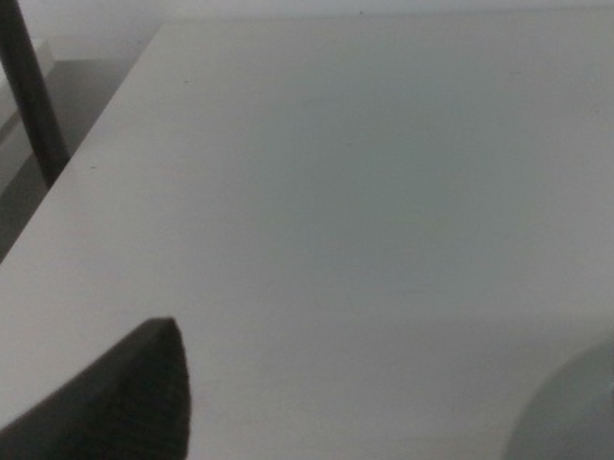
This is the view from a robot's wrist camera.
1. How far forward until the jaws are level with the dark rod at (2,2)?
30 centimeters
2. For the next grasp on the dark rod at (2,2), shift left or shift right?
Left
